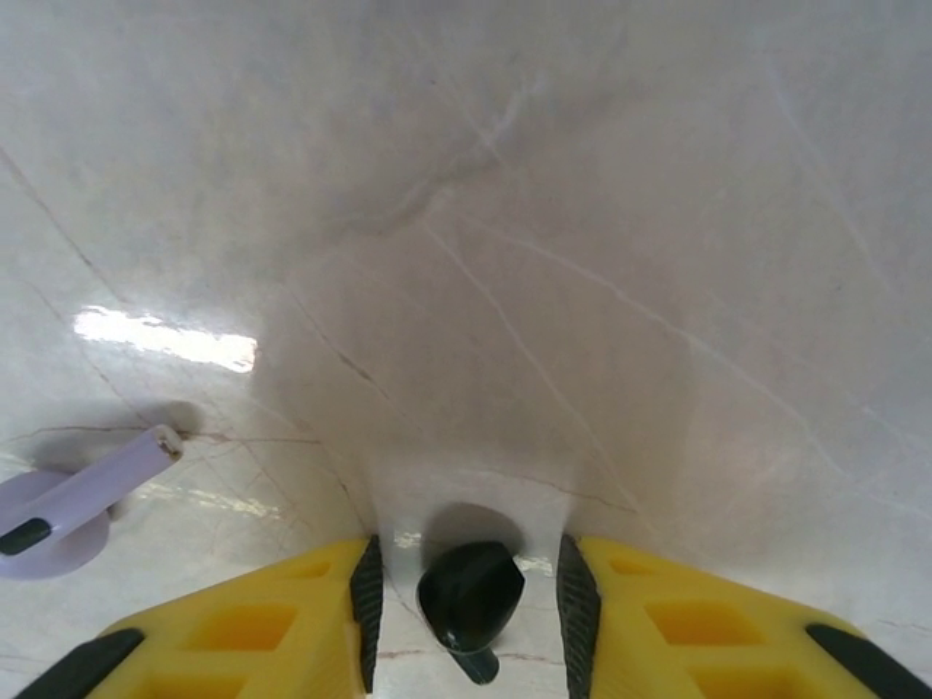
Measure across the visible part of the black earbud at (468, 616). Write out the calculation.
Actual span ≈ 1.5 cm
Opposite edges: (436, 635), (523, 585)
Apparent span = sqrt((523 - 436)^2 + (635 - 585)^2) = 100 px
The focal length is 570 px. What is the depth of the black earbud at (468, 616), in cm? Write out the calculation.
Distance = focal length * actual span / apparent span = 570 * 1.5 / 100 = 8.6 cm
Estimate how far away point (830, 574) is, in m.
0.09
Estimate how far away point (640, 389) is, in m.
0.08
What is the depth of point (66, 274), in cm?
6.9
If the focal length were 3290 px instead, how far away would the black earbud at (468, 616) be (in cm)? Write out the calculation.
Distance = focal length * actual span / apparent span = 3290 * 1.5 / 100 = 49.4 cm
